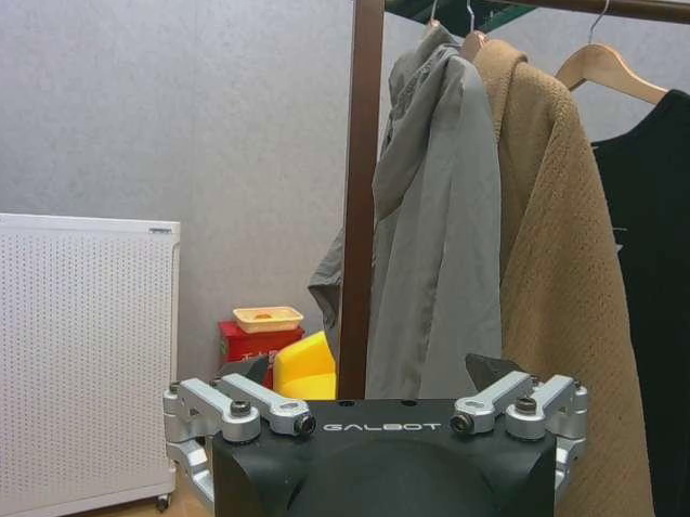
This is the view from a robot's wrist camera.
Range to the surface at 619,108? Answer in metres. 1.76 m.
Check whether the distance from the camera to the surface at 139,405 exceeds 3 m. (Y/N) N.
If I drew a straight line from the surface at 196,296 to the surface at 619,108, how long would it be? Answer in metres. 1.98 m.
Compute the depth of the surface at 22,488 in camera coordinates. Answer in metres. 1.39 m.
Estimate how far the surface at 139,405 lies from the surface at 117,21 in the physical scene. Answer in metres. 1.47 m.
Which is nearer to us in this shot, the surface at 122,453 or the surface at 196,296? The surface at 122,453.
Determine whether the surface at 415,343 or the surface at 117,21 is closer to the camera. The surface at 415,343.
